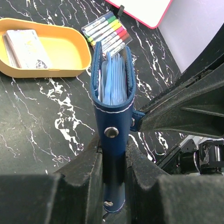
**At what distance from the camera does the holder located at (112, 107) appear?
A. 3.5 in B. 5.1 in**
A. 3.5 in

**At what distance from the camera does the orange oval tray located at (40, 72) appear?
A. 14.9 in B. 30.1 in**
A. 14.9 in

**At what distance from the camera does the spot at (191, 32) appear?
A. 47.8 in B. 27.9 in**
B. 27.9 in

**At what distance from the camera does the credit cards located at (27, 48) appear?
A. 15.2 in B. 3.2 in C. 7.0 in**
A. 15.2 in

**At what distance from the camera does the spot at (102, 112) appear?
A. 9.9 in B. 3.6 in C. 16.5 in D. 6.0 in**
B. 3.6 in

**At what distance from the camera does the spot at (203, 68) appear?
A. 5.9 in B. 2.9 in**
A. 5.9 in

